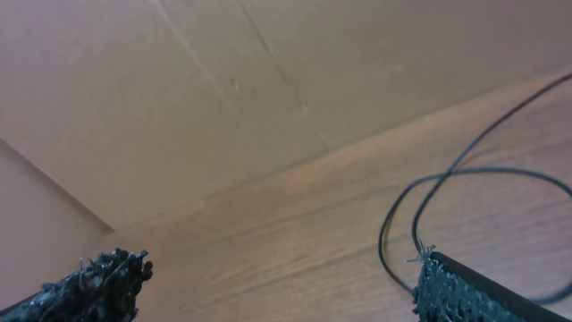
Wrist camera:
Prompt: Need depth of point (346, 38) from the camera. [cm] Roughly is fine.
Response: 50 cm

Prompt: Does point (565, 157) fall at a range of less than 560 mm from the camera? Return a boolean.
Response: True

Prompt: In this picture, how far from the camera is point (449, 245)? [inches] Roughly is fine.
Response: 14 in

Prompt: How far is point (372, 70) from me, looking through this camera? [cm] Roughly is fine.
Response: 52 cm

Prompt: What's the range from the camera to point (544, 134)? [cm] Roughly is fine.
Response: 39 cm

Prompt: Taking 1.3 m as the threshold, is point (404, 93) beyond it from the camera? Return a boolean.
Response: False

